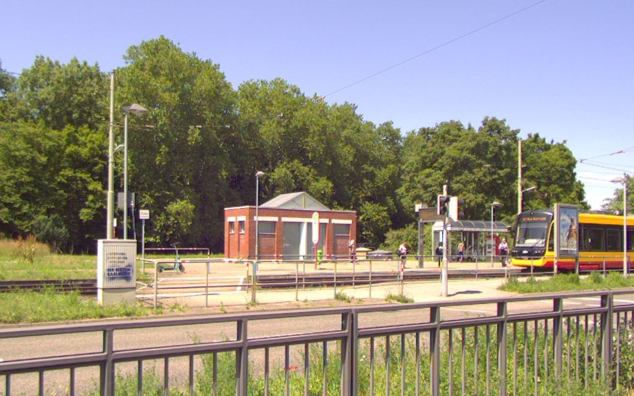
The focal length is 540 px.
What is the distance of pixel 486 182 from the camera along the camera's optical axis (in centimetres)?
6640

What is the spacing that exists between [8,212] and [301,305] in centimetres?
4054

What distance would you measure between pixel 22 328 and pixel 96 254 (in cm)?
231

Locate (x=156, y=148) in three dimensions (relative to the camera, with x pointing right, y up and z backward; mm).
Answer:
(-16008, 4759, -52820)

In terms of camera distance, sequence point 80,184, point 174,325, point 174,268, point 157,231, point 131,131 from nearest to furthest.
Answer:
point 174,325
point 174,268
point 80,184
point 157,231
point 131,131

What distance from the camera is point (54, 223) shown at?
151 ft

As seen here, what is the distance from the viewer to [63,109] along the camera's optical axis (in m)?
55.0

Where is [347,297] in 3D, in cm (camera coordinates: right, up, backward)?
(75, -247, -1409)

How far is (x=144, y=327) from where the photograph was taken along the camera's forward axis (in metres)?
9.29

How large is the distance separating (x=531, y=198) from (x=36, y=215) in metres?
56.0

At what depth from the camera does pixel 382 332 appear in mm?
9087

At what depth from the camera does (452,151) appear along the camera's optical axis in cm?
6287

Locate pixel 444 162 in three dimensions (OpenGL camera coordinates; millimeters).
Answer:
(13866, 3675, -63315)

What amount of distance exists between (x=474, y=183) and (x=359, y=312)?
67.3 m

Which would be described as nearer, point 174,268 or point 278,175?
point 174,268

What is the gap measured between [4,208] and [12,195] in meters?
1.26

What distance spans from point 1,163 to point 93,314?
42829 mm

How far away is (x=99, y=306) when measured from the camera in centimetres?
1036

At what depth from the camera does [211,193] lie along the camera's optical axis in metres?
59.2

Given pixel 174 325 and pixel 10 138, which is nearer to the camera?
pixel 174 325

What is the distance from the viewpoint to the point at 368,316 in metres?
11.4

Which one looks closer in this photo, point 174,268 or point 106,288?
point 106,288

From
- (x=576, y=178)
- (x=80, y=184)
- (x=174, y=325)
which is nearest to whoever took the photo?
(x=174, y=325)
